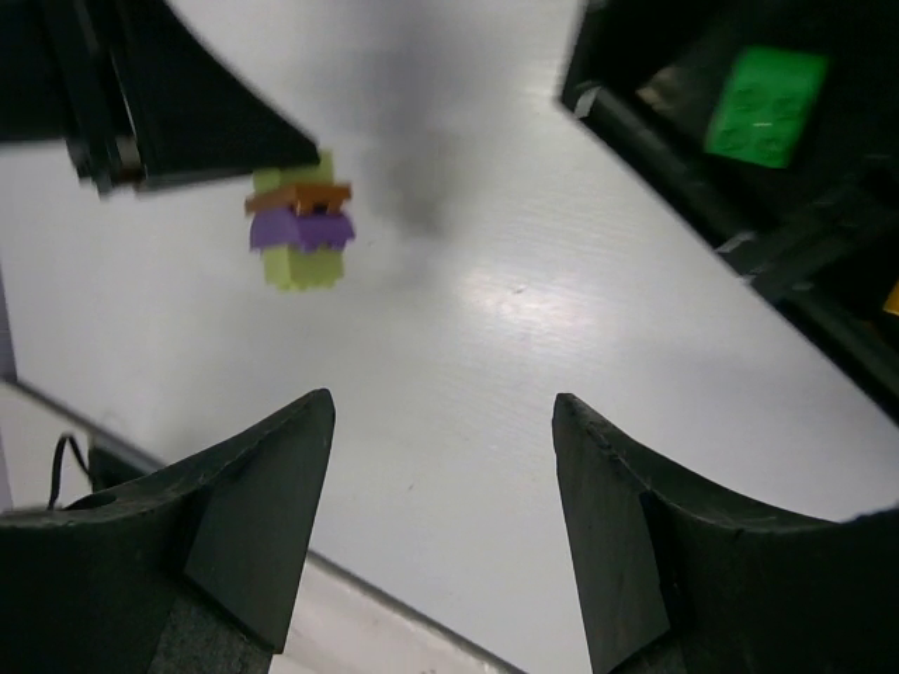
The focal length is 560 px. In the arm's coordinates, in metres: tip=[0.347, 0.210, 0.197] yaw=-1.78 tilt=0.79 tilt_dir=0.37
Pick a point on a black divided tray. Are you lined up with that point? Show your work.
Black divided tray: at (806, 230)
Spot straight below the gripper: (612, 299)
Error right in the picture ~ 0.084 m
Error up in the picture ~ 0.043 m
Picture right, in the arm's axes = (cos(yaw), sin(yaw)) = (cos(-1.78), sin(-1.78)) = (-0.208, -0.978)
Picture up, in the arm's axes = (-sin(yaw), cos(yaw)) = (0.978, -0.208)
Move = error right * picture right + error up * picture up = 0.084 * (-0.208, -0.978) + 0.043 * (0.978, -0.208) = (0.025, -0.091) m
Goal = tip + move = (0.347, 0.210) + (0.025, -0.091) = (0.372, 0.119) m
Distance to move = sqrt(0.025**2 + (-0.091)**2) = 0.094 m
Lined up (within 0.02 m)? 0.094 >= 0.02, so no
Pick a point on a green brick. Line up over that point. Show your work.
Green brick: at (769, 97)
Spot straight below the gripper: (612, 299)
Error right in the picture ~ 0.066 m
Error up in the picture ~ 0.095 m
Picture right, in the arm's axes = (cos(yaw), sin(yaw)) = (cos(-1.78), sin(-1.78)) = (-0.208, -0.978)
Picture up, in the arm's axes = (-sin(yaw), cos(yaw)) = (0.978, -0.208)
Move = error right * picture right + error up * picture up = 0.066 * (-0.208, -0.978) + 0.095 * (0.978, -0.208) = (0.079, -0.084) m
Goal = tip + move = (0.347, 0.210) + (0.079, -0.084) = (0.426, 0.126) m
Distance to move = sqrt(0.079**2 + (-0.084)**2) = 0.115 m
Lined up before the move (within 0.02 m)? 0.115 >= 0.02, so no
